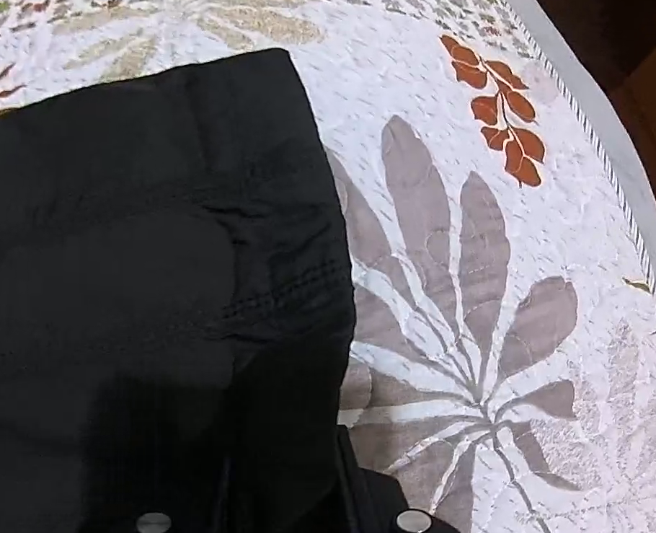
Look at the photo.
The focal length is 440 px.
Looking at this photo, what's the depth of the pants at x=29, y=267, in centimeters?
approximately 12 centimeters

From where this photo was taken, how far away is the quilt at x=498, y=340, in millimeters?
approximately 153 millimeters

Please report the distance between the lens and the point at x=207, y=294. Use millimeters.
approximately 132 millimeters

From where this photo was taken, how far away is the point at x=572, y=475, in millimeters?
approximately 138 millimeters

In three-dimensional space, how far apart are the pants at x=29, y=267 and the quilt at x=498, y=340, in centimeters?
approximately 17 centimeters

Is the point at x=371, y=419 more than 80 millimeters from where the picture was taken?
yep

